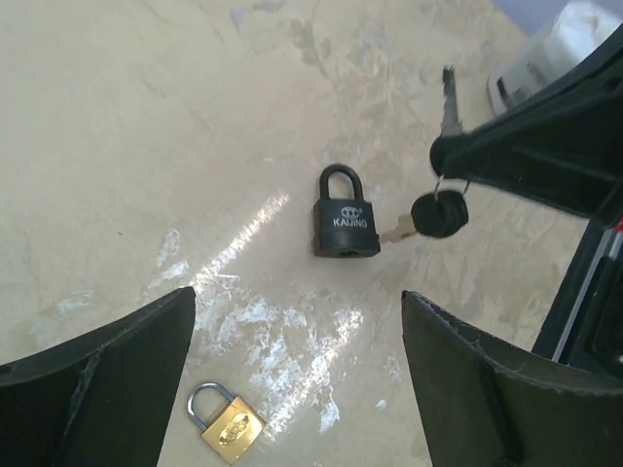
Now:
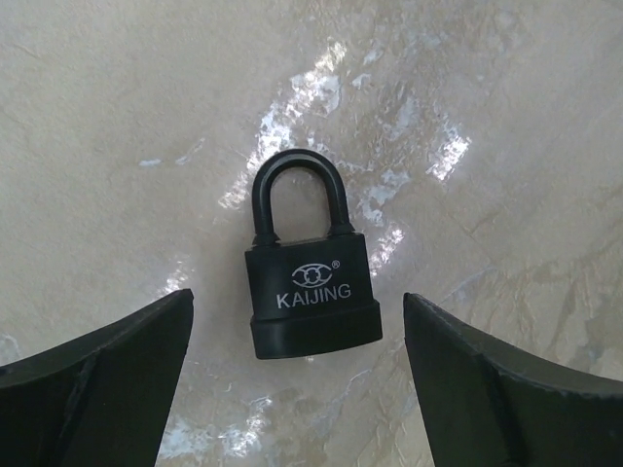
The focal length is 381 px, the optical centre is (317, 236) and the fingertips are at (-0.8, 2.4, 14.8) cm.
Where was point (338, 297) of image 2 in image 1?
[361, 226]
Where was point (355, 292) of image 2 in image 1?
[368, 226]
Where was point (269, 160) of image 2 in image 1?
[326, 168]
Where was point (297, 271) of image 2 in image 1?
[343, 209]
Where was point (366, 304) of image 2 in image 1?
[372, 233]
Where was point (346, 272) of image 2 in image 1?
[364, 215]
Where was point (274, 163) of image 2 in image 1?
[329, 169]
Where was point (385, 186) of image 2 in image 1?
[377, 192]
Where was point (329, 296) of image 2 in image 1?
[357, 224]
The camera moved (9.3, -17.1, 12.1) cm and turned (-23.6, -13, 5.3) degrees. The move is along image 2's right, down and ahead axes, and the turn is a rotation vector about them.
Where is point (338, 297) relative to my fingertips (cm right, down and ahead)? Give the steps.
Same point in image 1: (361, 226)
Lens distortion: small
Corrected for the turn = (361, 226) rotated by (23.6, 13, -5.3) degrees = (454, 42)
Parallax in y = 42 - 297 = -255 px
Pixels from centre = 42 - 236 = -194 px
Depth = (focal length × move down - pixels from centre × move ahead) / parallax = (381 × (-17.1) - (-194) × 12.1) / (-255) = (-6515.1 - (-2347.4)) / (-255) = -4167.7 / (-255) = 16.3 cm
Right of the camera = (x - centre x) × depth / focal length = (338 - 317) × 16.3 / 381 = 0.9 cm
Down from the camera = (y - centre y) × depth / focal length = (297 - 236) × 16.3 / 381 = 2.6 cm
From the fingertips = (right, down, depth) - fingertips = (0.9, 2.6, 16.3) - (-0.8, 2.4, 14.8) = (1.7, 0.2, 1.5) cm
Would the fingertips close on that exact spot? maybe
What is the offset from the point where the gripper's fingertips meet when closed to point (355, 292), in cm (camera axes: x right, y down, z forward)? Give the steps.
Same point in image 1: (368, 226)
Lens distortion: small
Corrected for the turn = (368, 226) rotated by (23.6, 13, -5.3) degrees = (463, 40)
Parallax in y = 40 - 292 = -252 px
Pixels from centre = 40 - 236 = -196 px
Depth = (focal length × move down - pixels from centre × move ahead) / parallax = (381 × (-17.1) - (-196) × 12.1) / (-252) = (-6515.1 - (-2371.6)) / (-252) = -4143.5 / (-252) = 16.4 cm
Right of the camera = (x - centre x) × depth / focal length = (355 - 317) × 16.4 / 381 = 1.6 cm
Down from the camera = (y - centre y) × depth / focal length = (292 - 236) × 16.4 / 381 = 2.4 cm
From the fingertips = (right, down, depth) - fingertips = (1.6, 2.4, 16.4) - (-0.8, 2.4, 14.8) = (2.4, 0.0, 1.6) cm
Would the fingertips close on that exact spot? maybe
